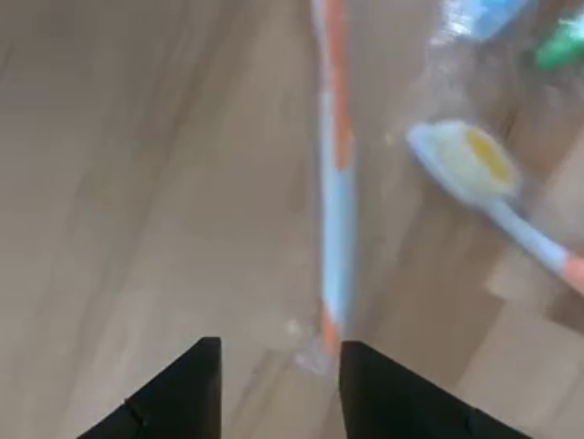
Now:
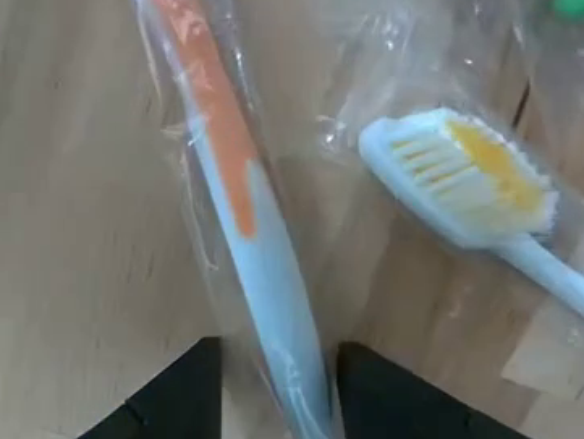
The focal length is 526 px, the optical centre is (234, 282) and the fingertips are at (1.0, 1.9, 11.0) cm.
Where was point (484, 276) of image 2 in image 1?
[475, 221]
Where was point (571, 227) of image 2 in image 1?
[528, 196]
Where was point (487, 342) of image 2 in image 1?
[475, 264]
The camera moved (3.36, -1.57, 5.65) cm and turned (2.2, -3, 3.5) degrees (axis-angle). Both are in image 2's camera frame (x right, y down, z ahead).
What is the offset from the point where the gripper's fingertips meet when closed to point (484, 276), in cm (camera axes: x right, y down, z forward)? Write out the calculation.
Match in image 1: (475, 221)
Lens distortion: small
Without the rotation = (475, 221) rotated by (-2.2, 3, -3.5) degrees = (504, 224)
Parallax in y = 224 - 276 = -52 px
Pixels from centre = 224 - 282 = -58 px
Depth = (focal length * move down - pixels from centre * move ahead) / parallax = (526 * (-1.57) - (-58) * 5.65) / (-52) = (-825.82 - (-327.7)) / (-52) = -498.12 / (-52) = 9.6 cm
Right of the camera = (x - centre x) * depth / focal length = (484 - 234) * 9.6 / 526 = 4.6 cm
Down from the camera = (y - centre y) * depth / focal length = (276 - 282) * 9.6 / 526 = -0.1 cm
Offset = (right, down, depth) - fingertips = (4.6, -0.1, 9.6) - (1.0, 1.9, 11.0) = (3.6, -2.0, -1.4) cm
Between the fingers? no
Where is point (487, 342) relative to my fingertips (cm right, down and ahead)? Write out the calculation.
Match in image 1: (475, 264)
Lens distortion: small
Without the rotation = (475, 264) rotated by (-2.2, 3, -3.5) degrees = (508, 268)
Parallax in y = 268 - 342 = -74 px
Pixels from centre = 268 - 282 = -14 px
Depth = (focal length * move down - pixels from centre * move ahead) / parallax = (526 * (-1.57) - (-14) * 5.65) / (-74) = (-825.82 - (-79.1)) / (-74) = -746.72 / (-74) = 10.1 cm
Right of the camera = (x - centre x) * depth / focal length = (487 - 234) * 10.1 / 526 = 4.9 cm
Down from the camera = (y - centre y) * depth / focal length = (342 - 282) * 10.1 / 526 = 1.2 cm
Offset = (right, down, depth) - fingertips = (4.9, 1.2, 10.1) - (1.0, 1.9, 11.0) = (3.9, -0.7, -0.9) cm
Between the fingers? maybe
